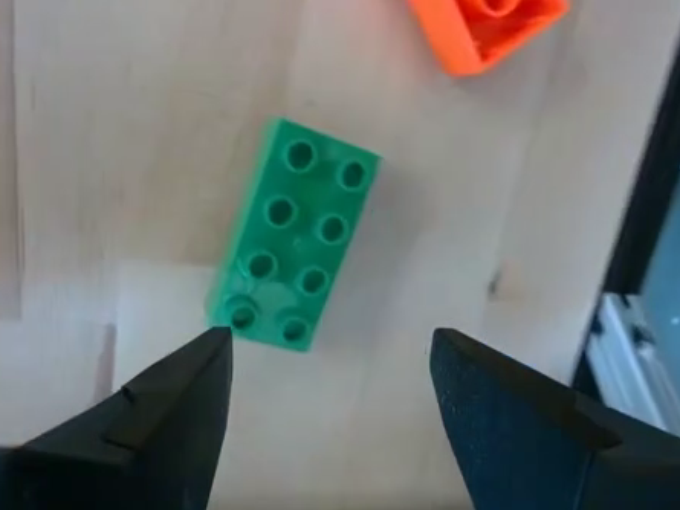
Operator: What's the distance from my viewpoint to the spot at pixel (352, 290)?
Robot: 16.8 cm
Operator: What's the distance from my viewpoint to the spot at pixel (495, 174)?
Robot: 17.5 cm
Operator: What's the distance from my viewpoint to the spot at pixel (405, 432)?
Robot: 19.0 cm
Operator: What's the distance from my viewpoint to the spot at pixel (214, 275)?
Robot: 15.1 cm
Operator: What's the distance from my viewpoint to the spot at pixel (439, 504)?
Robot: 20.5 cm
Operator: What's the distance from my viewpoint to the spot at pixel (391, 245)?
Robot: 16.8 cm
